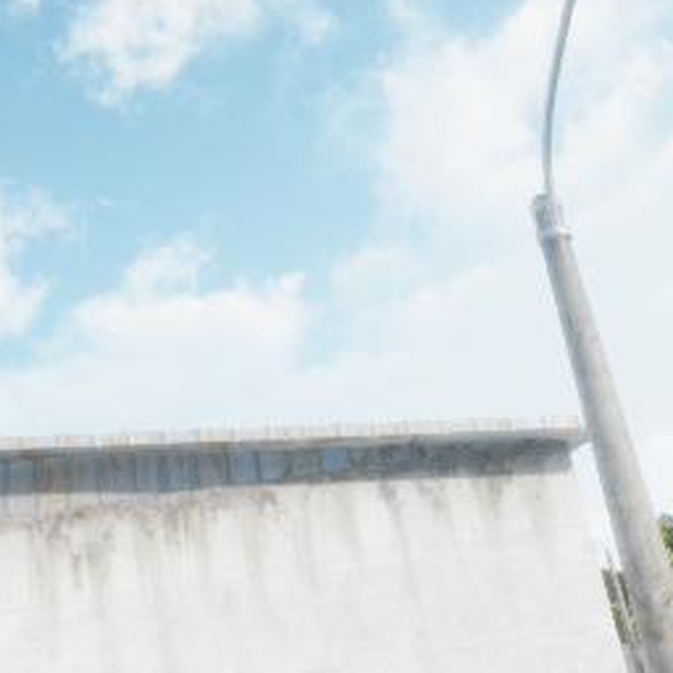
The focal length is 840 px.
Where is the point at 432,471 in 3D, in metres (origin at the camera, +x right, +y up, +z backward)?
(1.36, -2.08, -12.29)

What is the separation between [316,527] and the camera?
1183 cm

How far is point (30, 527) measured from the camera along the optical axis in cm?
1148

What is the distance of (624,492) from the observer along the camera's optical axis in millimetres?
6664

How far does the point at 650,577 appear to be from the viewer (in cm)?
641

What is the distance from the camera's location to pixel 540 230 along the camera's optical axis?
7.65 metres

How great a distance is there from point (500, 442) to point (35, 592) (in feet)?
23.0

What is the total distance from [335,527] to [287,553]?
2.54 ft

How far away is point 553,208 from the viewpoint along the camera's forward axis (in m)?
7.58

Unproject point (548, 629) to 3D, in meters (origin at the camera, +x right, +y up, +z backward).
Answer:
(2.89, -4.14, -11.56)

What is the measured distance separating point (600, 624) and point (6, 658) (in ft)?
26.8

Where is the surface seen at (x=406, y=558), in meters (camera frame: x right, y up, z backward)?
(0.95, -3.23, -11.77)

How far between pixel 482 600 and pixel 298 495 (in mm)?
2956

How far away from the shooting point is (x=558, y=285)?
740 cm

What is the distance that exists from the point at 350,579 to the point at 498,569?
2.09m

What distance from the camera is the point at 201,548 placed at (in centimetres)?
1158

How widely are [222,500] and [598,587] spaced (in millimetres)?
5443

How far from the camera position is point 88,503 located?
11.7m
